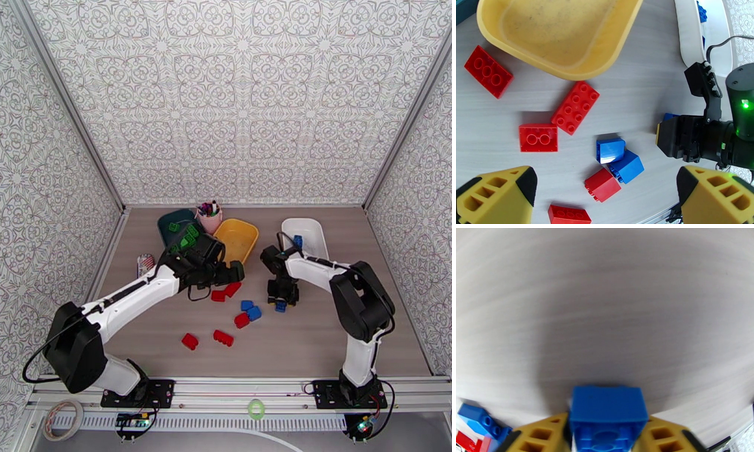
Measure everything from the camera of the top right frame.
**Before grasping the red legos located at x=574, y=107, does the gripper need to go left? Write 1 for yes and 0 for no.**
1

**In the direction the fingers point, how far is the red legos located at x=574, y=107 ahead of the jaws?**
~115 millimetres

